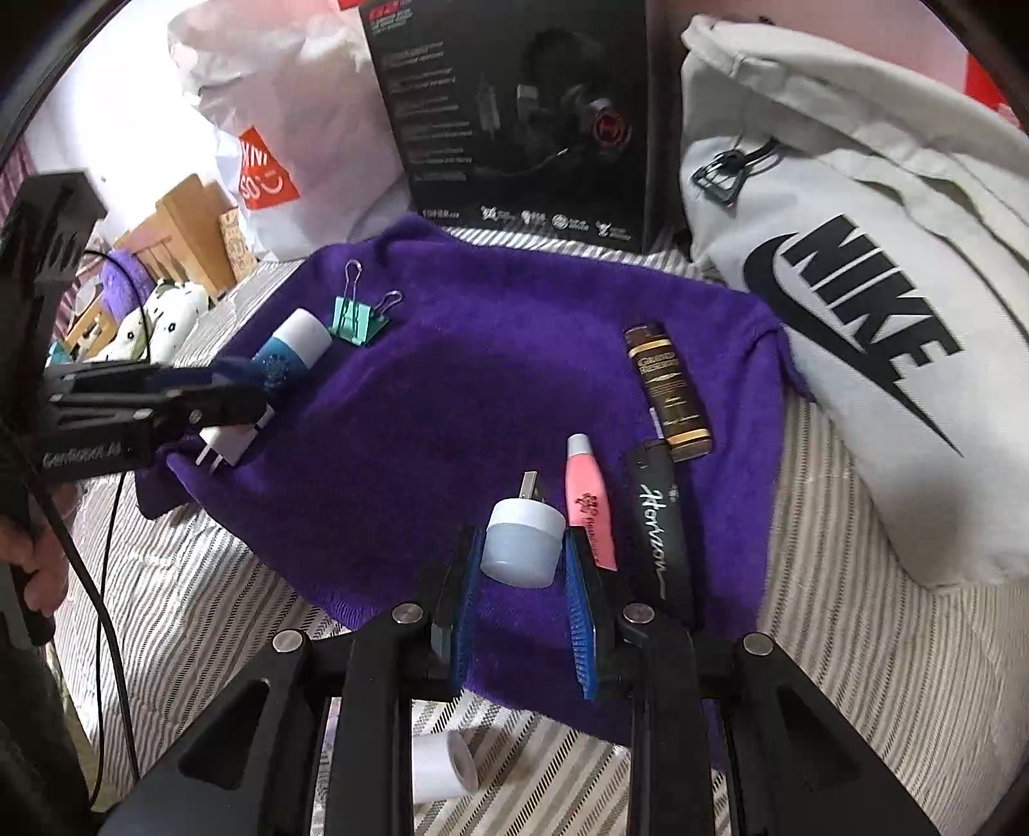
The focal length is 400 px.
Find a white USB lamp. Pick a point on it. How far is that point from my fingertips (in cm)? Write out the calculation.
Where the fingertips would meet: pixel (526, 546), depth ≈ 12.9 cm
White USB lamp: pixel (523, 537), depth ≈ 11.0 cm
Ahead = object depth - fingertip depth = 11.0 - 12.9 = -1.9 cm
Right of the fingertips ≈ -0.1 cm
Down from the fingertips ≈ -0.8 cm
Distance = √(ahead² + right² + down²) = √((-1.9)² + (-0.1)² + (-0.8)²) = 2.1 cm
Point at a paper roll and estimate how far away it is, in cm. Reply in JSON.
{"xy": [444, 766], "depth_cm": 9.8}
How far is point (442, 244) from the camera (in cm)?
23.8
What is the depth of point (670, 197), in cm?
24.6
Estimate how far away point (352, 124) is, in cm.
22.8
